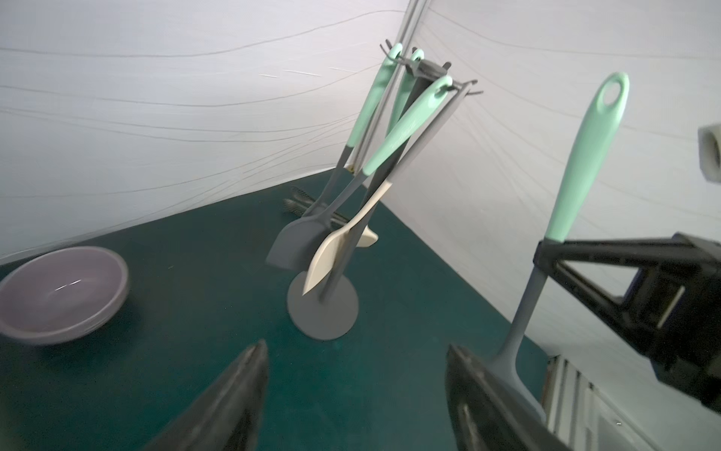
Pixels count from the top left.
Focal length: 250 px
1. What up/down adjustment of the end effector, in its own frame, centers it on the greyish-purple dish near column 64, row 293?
Down by 13.9 centimetres
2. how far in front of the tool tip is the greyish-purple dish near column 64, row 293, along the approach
18.6 centimetres
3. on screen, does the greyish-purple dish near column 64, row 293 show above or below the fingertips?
Above
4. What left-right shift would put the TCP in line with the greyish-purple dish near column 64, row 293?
Left by 37.6 centimetres
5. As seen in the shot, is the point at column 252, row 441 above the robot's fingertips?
No
